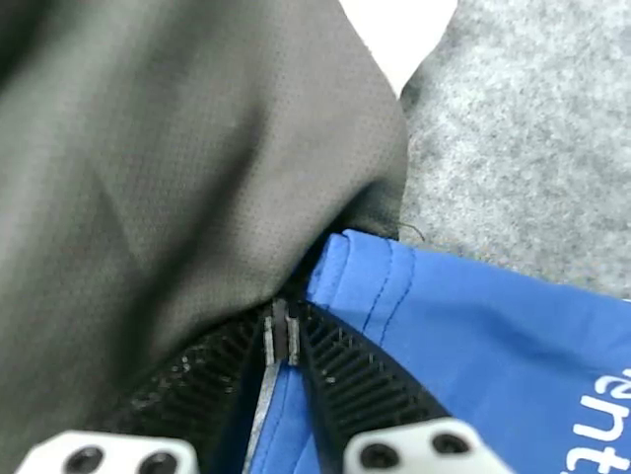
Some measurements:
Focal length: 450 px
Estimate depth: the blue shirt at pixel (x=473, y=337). 11.9 cm
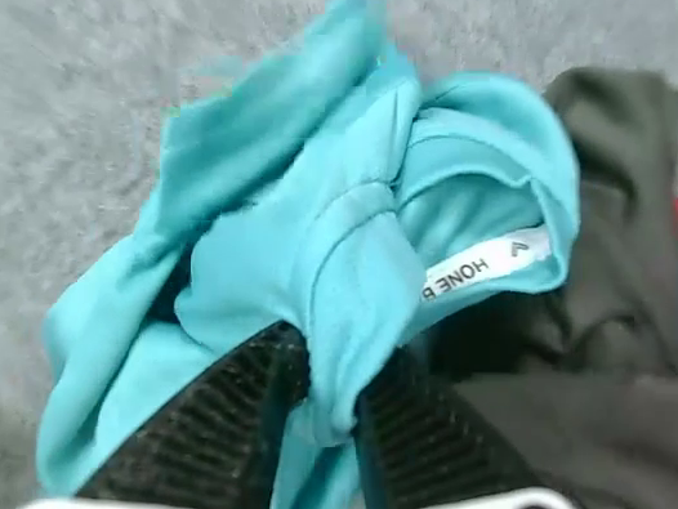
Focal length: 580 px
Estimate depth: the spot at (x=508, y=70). 24.9 cm
